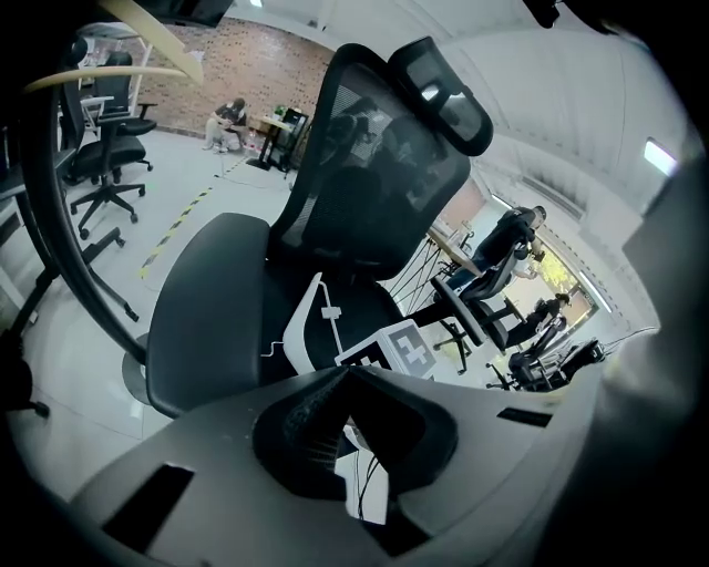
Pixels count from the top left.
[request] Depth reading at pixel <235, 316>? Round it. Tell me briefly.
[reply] 12 centimeters or so.
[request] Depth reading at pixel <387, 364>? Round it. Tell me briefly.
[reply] 15 centimeters or so.
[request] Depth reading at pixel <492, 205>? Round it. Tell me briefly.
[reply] 402 centimeters or so.
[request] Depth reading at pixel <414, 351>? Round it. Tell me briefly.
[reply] 16 centimeters or so.
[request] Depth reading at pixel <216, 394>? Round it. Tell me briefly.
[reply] 7 centimeters or so.
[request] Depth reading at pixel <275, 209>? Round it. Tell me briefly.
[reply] 156 centimeters or so.
